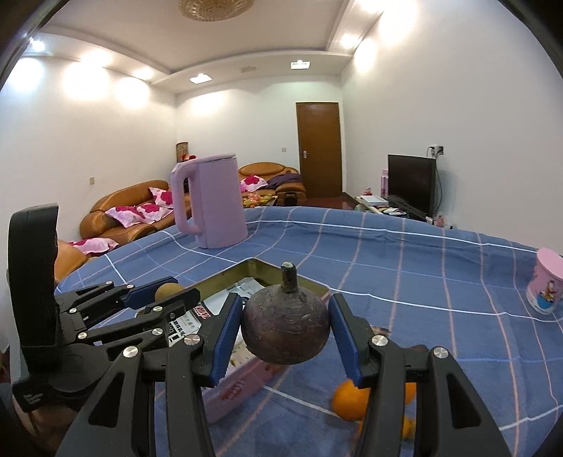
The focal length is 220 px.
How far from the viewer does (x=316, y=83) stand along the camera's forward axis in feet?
11.564

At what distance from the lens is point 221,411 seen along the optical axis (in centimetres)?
13.6

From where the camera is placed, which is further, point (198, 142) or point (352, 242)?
point (198, 142)

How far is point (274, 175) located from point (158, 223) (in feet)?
7.741

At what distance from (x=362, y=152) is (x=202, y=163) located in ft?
10.683

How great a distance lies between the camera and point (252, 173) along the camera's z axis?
3852 millimetres

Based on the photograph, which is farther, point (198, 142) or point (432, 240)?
point (198, 142)

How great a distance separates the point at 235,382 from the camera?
0.472 ft

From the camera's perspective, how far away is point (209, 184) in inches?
17.44

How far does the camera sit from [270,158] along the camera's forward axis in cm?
410.6

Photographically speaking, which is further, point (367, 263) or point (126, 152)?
point (126, 152)

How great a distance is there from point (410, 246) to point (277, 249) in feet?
0.889

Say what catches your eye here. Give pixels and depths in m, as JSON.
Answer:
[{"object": "stubby stem", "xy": [288, 279], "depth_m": 0.103}]

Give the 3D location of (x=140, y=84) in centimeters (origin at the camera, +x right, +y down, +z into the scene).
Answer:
(-252.5, -277.6, 239.9)

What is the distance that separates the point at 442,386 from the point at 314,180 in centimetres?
449.6

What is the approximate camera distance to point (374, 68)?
1891 mm

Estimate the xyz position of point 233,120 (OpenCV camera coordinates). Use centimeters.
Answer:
(-102.0, -246.8, 382.0)

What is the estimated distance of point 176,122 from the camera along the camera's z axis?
3764 mm
